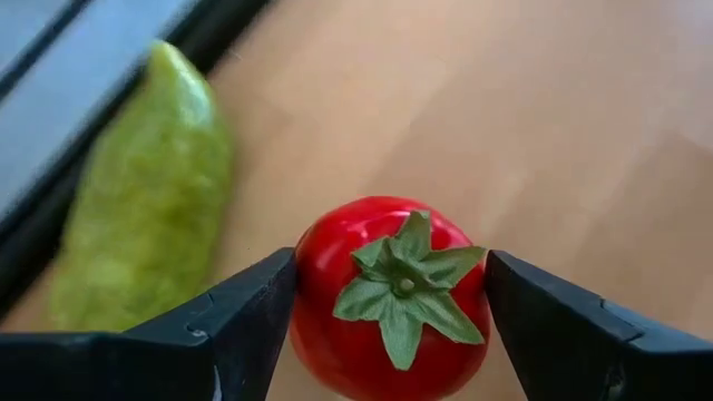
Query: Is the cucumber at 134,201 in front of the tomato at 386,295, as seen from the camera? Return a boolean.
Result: False
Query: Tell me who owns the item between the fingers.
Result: I can't tell who owns it from this photo.
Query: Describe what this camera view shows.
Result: Two black gripper fingers reach in from the bottom of the view, with a shiny red tomato with a green leafy top between them. To the left is a long, bumpy green object with a tapered tip, lying on a light brown surface. A grey area with a black edge fills the upper left corner.
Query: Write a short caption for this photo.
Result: A red tomato sits between black gripper fingers, with a bumpy green object nearby.
